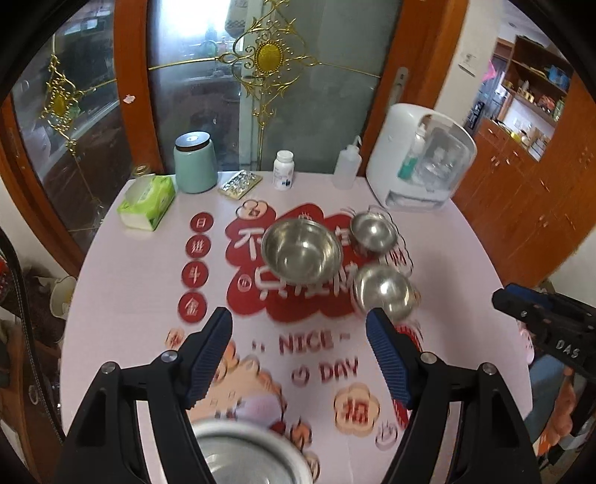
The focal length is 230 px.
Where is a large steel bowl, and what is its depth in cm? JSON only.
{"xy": [301, 251], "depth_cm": 46.2}
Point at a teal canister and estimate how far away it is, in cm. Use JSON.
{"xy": [195, 162], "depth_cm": 46.6}
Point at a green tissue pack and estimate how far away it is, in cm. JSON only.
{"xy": [149, 195], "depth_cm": 43.3}
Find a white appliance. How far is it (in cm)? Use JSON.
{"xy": [423, 153], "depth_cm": 48.5}
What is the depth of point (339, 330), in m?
0.38
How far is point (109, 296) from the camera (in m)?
0.34
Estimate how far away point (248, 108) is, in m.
0.50
